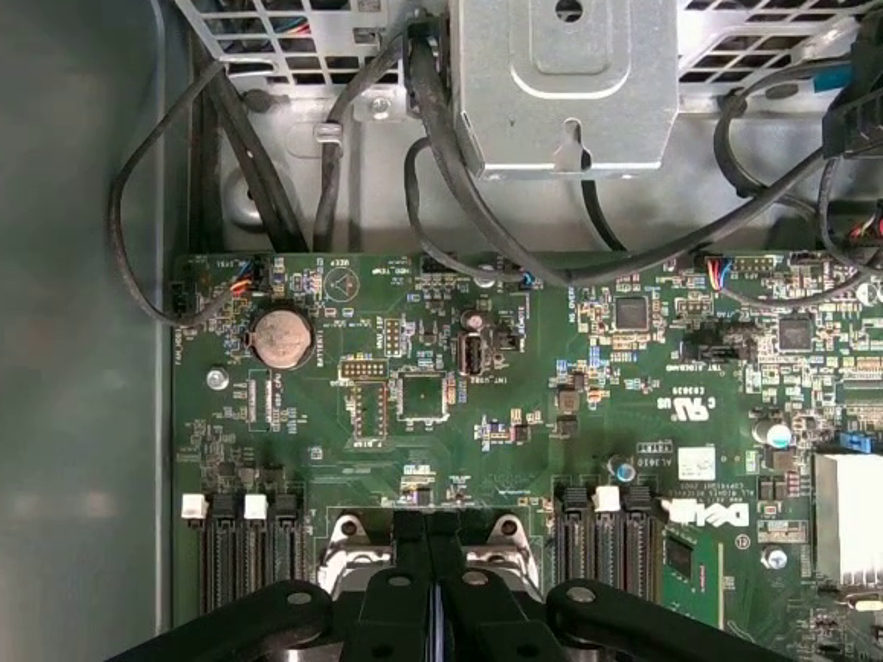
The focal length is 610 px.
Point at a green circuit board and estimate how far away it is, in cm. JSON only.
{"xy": [444, 391], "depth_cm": 21.3}
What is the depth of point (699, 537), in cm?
18.4
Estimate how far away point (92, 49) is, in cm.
16.6
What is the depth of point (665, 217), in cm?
22.8
